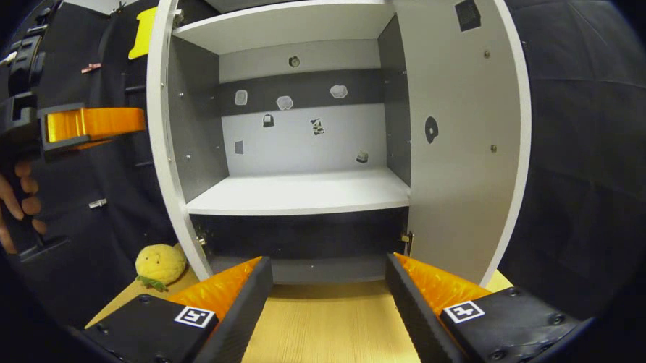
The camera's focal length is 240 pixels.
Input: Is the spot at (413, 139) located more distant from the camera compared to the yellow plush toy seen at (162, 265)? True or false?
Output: false
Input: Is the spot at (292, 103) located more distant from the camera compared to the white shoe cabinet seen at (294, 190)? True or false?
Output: true
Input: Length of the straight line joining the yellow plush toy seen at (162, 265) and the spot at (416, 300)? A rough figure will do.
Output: Approximately 70 centimeters.
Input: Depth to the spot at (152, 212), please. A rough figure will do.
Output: Its depth is about 71 centimeters.
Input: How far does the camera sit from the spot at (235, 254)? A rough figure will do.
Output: About 56 centimeters.
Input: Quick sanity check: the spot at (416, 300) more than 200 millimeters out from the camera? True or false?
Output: false
